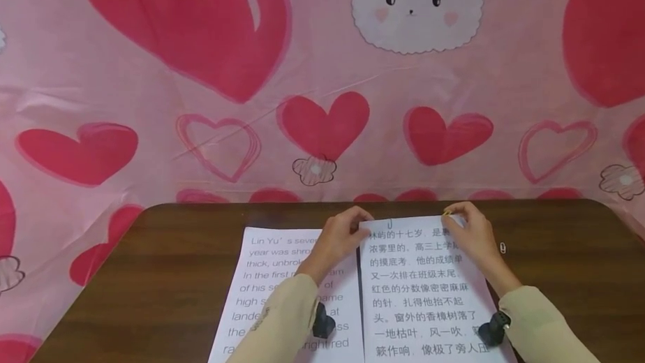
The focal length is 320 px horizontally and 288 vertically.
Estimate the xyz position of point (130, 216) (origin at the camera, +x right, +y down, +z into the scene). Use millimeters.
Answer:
(-381, 79, 700)

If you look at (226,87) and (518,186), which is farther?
(518,186)

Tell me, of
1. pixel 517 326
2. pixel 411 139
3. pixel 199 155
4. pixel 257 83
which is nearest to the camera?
pixel 517 326

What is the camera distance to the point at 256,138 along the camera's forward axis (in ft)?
2.000

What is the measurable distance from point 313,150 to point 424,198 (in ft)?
0.895

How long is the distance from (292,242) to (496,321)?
374 mm

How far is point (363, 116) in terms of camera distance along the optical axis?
0.569 m

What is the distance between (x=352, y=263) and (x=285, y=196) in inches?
9.21

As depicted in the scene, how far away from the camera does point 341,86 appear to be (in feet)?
1.751

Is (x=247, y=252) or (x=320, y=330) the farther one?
(x=247, y=252)

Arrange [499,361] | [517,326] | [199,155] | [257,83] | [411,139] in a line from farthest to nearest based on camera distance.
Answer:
[199,155] → [411,139] → [257,83] → [499,361] → [517,326]

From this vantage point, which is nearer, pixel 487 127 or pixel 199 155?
pixel 487 127

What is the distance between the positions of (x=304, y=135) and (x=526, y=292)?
445 mm

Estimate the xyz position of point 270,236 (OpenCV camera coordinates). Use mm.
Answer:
(-98, 117, 630)

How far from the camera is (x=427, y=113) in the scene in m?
0.550

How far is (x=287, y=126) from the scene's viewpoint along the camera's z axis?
1.933 feet

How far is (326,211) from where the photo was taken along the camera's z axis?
2.336ft

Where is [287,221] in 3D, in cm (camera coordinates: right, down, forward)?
(-6.9, 9.1, 66.6)

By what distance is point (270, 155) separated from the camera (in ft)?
2.081

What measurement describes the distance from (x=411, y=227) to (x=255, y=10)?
43.5cm

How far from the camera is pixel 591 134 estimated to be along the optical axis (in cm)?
54.9

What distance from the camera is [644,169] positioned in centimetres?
54.2

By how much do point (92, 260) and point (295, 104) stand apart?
0.472 metres
